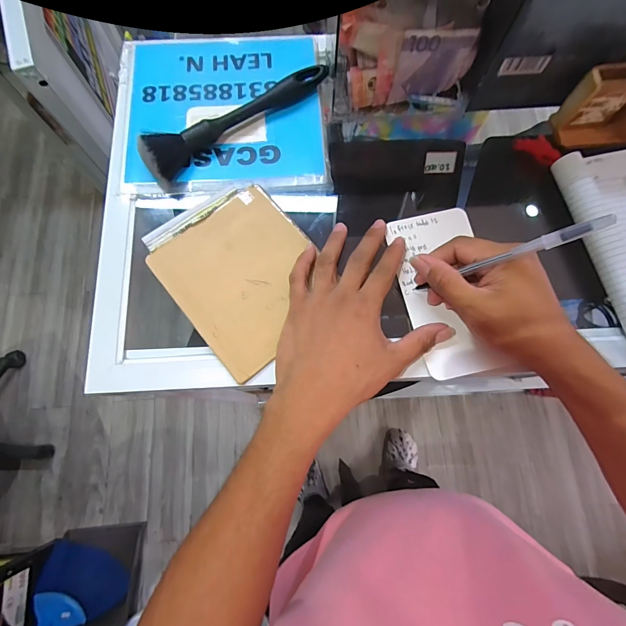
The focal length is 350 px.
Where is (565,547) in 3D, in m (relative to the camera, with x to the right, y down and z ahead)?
(0.824, 0.766, 1.154)

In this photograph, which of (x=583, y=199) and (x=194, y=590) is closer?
(x=194, y=590)

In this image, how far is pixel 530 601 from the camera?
203 millimetres

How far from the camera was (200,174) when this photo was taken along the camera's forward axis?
1.233 feet

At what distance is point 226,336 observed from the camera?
1.059 ft

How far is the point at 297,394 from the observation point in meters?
0.273

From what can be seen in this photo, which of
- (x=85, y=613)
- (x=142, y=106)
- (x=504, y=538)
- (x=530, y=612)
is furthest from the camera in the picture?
(x=85, y=613)

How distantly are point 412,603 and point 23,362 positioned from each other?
1583 millimetres

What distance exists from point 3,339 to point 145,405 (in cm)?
61.6

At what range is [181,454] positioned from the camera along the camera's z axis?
1255mm

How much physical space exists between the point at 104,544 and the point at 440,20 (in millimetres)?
1498

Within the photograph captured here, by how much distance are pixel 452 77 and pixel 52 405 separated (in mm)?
1508

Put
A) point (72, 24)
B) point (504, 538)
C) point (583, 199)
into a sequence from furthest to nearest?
point (72, 24) → point (583, 199) → point (504, 538)

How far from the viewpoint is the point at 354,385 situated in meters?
0.275

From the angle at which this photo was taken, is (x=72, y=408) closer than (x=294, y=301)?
No

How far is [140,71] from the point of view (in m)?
0.400

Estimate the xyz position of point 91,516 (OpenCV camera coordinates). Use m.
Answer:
(-0.740, 0.681, 1.183)

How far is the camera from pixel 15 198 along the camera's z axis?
149.9cm

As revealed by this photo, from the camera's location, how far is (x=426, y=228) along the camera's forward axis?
0.356 meters

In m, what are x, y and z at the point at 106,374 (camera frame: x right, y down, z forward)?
(-0.184, 0.055, 0.315)

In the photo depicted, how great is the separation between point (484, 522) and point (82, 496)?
136.2 cm

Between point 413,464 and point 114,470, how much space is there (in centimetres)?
104.7
